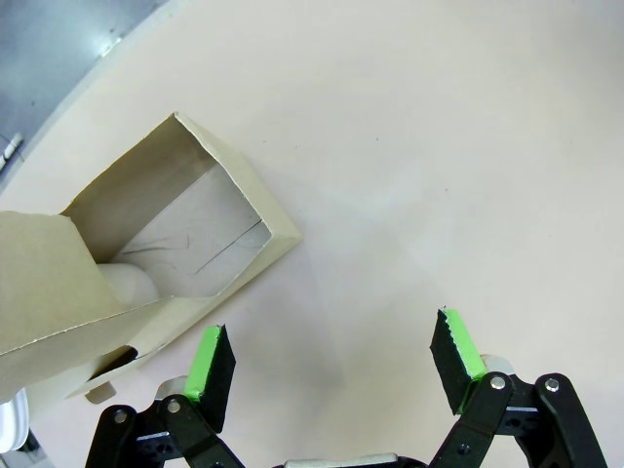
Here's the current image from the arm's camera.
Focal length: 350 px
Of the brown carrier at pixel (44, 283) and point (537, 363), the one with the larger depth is point (537, 363).
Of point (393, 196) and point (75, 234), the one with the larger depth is point (393, 196).
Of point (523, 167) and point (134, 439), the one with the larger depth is point (523, 167).
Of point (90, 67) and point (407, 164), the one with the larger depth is point (90, 67).
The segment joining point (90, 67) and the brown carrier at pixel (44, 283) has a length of 67 in.
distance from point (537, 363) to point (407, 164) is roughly 7 in
